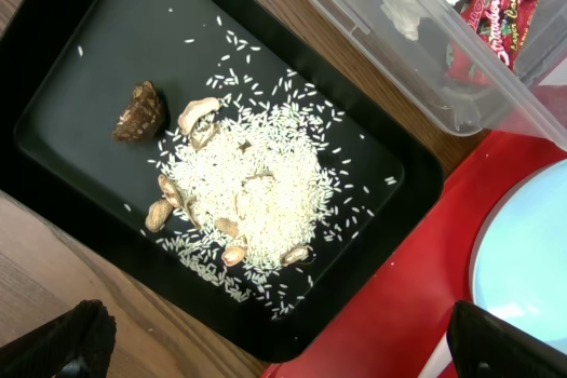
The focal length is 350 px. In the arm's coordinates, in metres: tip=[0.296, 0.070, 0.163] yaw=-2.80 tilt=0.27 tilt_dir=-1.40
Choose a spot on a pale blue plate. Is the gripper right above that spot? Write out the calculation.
Pale blue plate: at (548, 277)
Where the gripper would land: (269, 198)
Offset right in the picture ≈ 0.231 m
Offset up in the picture ≈ -0.066 m
Picture right, in the arm's axes = (cos(yaw), sin(yaw)) = (cos(-2.80), sin(-2.80)) = (-0.942, -0.335)
Picture up, in the arm's axes = (-sin(yaw), cos(yaw)) = (0.335, -0.942)
Move = offset right × picture right + offset up × picture up = 0.231 × (-0.942, -0.335) + (-0.066) × (0.335, -0.942) = (-0.240, -0.015) m
New position = tip + move = (0.296, 0.070) + (-0.240, -0.015) = (0.056, 0.055) m
Length of the move = √((-0.240)² + (-0.015)²) = 0.240 m
Lined up (within 0.02 m)? 0.240 ≥ 0.02, so no
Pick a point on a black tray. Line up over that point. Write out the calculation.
Black tray: at (44, 102)
Where the gripper would land: (269, 198)
Offset right in the picture ≈ -0.158 m
Offset up in the picture ≈ 0.068 m
Picture right, in the arm's axes = (cos(yaw), sin(yaw)) = (cos(-2.80), sin(-2.80)) = (-0.942, -0.335)
Picture up, in the arm's axes = (-sin(yaw), cos(yaw)) = (0.335, -0.942)
Move = offset right × picture right + offset up × picture up = -0.158 × (-0.942, -0.335) + 0.068 × (0.335, -0.942) = (0.172, -0.011) m
New position = tip + move = (0.296, 0.070) + (0.172, -0.011) = (0.468, 0.059) m
Length of the move = √(0.172² + (-0.011)²) = 0.172 m
Lined up to begin with (within 0.02 m)? 0.172 ≥ 0.02, so no
